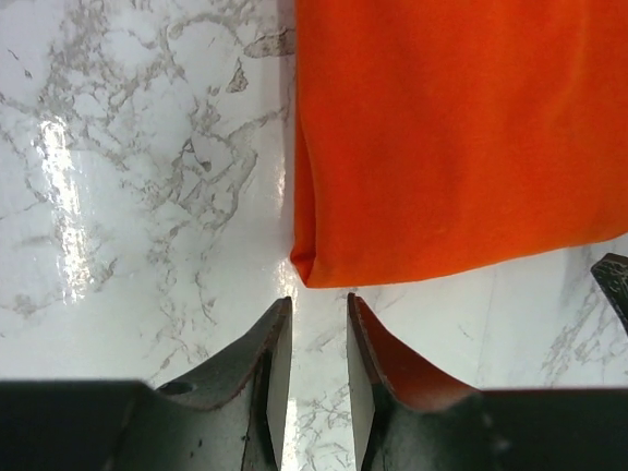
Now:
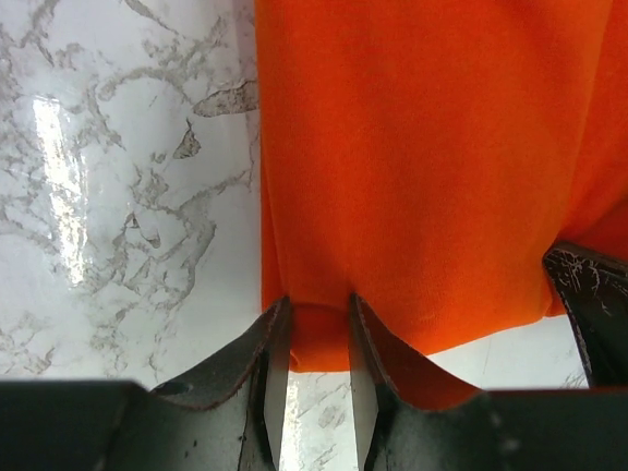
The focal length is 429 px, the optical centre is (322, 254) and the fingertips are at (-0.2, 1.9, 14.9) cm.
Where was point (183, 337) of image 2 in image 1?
[225, 257]
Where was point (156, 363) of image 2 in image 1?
[201, 281]
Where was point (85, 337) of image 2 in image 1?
[143, 250]
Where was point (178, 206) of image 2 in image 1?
[227, 135]
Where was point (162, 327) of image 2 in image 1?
[208, 246]
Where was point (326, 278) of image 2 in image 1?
[348, 203]
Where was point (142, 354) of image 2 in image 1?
[189, 271]
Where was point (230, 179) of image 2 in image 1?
[271, 113]
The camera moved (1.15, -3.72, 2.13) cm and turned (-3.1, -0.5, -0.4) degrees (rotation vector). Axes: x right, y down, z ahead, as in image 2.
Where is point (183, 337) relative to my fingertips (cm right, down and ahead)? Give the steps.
In image 1: (225, 257)
Lens distortion: small
With the camera's turn undone = (225, 257) rotated by (3.1, 0.5, 0.4) degrees = (229, 233)
Parallax in y = 233 − 337 = -104 px
Pixels from centre = 233 − 254 = -21 px
Depth = (focal length × move down − pixels from centre × move ahead) ÷ parallax = (429 × (-3.72) − (-21) × 2.13) ÷ (-104) = (-1595.88 − (-44.73)) ÷ (-104) = -1551.15 ÷ (-104) = 14.9 cm
Right of the camera = (x − centre x) × depth ÷ focal length = (183 − 322) × 14.9 ÷ 429 = -4.8 cm
Down from the camera = (y − centre y) × depth ÷ focal length = (337 − 254) × 14.9 ÷ 429 = 2.9 cm
Offset = (right, down, depth) − fingertips = (-4.8, 2.9, 14.9) − (-0.2, 1.9, 14.9) = (-4.6, 1.0, 0.0) cm
Would closing now pinch that exact spot? maybe
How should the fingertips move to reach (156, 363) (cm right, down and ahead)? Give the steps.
In image 1: (201, 281)
Lens distortion: small
With the camera's turn undone = (201, 281) rotated by (3.1, 0.5, 0.4) degrees = (205, 257)
Parallax in y = 257 − 363 = -106 px
Pixels from centre = 257 − 254 = 3 px
Depth = (focal length × move down − pixels from centre × move ahead) ÷ parallax = (429 × (-3.72) − 3 × 2.13) ÷ (-106) = (-1595.88 − 6.39) ÷ (-106) = -1602.27 ÷ (-106) = 15.1 cm
Right of the camera = (x − centre x) × depth ÷ focal length = (156 − 322) × 15.1 ÷ 429 = -5.8 cm
Down from the camera = (y − centre y) × depth ÷ focal length = (363 − 254) × 15.1 ÷ 429 = 3.8 cm
Offset = (right, down, depth) − fingertips = (-5.8, 3.8, 15.1) − (-0.2, 1.9, 14.9) = (-5.6, 1.9, 0.2) cm
Would closing now pinch that exact spot? no
